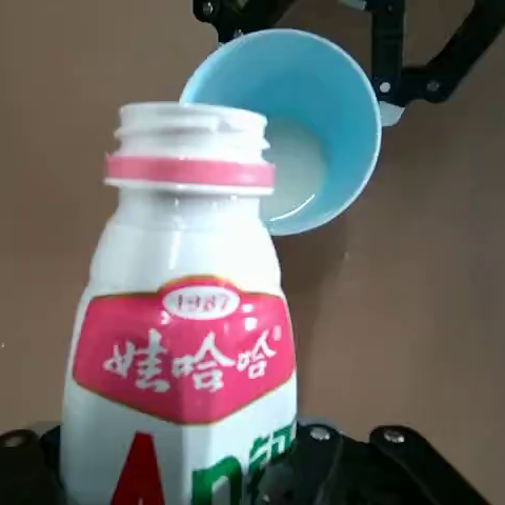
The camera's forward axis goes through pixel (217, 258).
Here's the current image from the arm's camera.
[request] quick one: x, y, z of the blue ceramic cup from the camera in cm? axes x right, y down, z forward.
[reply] [3.2, -7.8, 17.5]
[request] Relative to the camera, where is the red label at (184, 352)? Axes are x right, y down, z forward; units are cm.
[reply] [-0.6, 1.8, 7.7]
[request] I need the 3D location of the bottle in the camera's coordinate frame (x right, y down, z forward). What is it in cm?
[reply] [-0.7, 2.6, 7.7]
